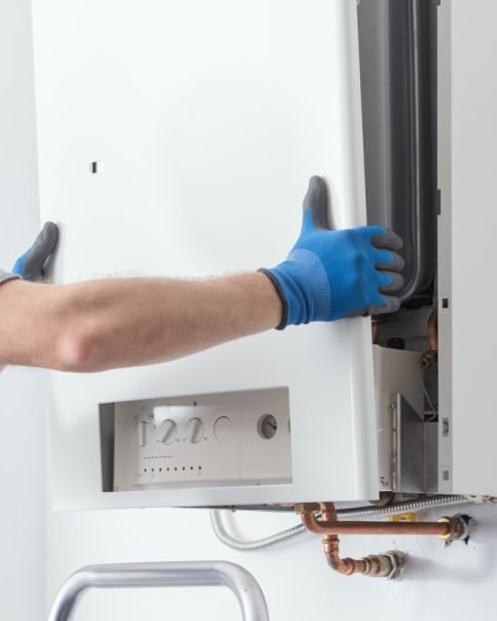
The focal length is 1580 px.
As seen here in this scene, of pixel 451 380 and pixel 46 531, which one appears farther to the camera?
pixel 46 531

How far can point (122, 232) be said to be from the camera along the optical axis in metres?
2.03

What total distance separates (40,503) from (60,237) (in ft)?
3.06

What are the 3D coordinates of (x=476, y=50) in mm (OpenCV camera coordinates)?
(280, -320, 1944)

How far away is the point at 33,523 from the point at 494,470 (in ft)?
4.01

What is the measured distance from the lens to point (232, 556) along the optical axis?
260 cm

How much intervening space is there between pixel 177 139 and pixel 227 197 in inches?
4.3

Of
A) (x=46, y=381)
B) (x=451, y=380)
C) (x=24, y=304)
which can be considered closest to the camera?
(x=24, y=304)

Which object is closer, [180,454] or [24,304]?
[24,304]

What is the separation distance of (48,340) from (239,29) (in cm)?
52

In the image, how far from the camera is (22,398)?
291 cm

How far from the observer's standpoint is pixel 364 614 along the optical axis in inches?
96.7

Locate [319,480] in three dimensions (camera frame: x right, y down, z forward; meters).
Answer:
(0.08, 0.20, 1.82)

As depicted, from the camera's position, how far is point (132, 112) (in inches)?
79.8

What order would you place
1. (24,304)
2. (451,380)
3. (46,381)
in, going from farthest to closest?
(46,381), (451,380), (24,304)

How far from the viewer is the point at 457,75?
6.30 feet

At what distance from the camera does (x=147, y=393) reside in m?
2.00

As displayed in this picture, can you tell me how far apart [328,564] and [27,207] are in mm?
927

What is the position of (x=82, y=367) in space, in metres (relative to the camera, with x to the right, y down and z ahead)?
(-0.17, 0.06, 1.60)

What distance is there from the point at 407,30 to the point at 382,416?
1.59 ft

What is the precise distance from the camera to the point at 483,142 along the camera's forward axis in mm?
1948

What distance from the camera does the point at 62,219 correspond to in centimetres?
210

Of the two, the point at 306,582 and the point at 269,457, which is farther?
the point at 306,582
